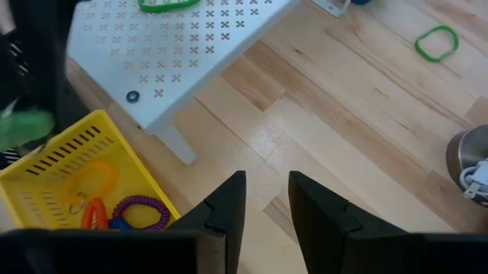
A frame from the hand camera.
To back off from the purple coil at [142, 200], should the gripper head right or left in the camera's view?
right
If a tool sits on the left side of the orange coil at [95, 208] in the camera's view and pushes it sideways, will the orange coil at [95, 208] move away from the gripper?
no
